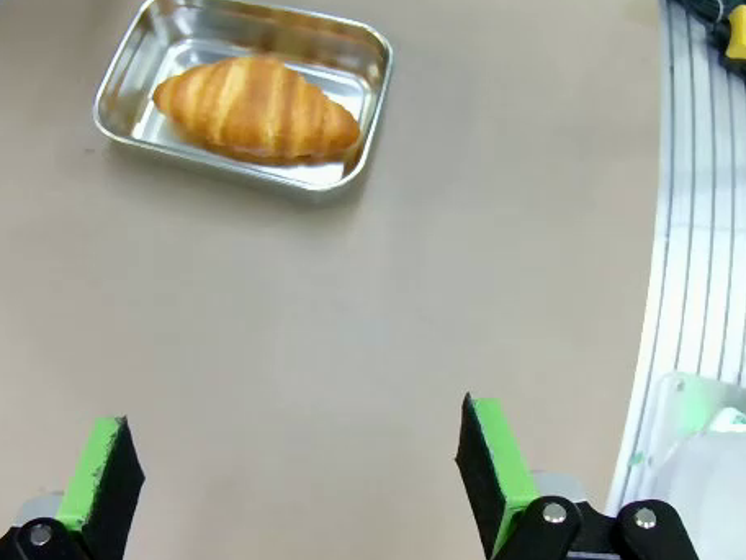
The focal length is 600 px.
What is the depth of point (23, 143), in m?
0.44
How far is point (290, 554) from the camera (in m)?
0.35
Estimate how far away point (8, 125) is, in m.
0.44
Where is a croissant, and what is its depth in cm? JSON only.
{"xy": [249, 108], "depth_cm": 39.1}
